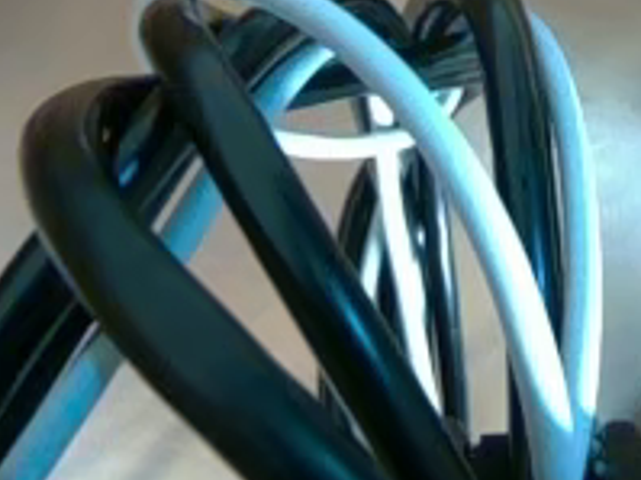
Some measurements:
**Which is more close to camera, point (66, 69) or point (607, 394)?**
Point (66, 69).

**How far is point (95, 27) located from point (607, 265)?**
Roughly 11.1 inches.

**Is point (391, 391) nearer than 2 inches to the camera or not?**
No.

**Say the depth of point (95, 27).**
Roughly 10.9 inches.

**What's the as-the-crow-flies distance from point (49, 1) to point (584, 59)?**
Roughly 9.6 inches.

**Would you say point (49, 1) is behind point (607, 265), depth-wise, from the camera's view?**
No.

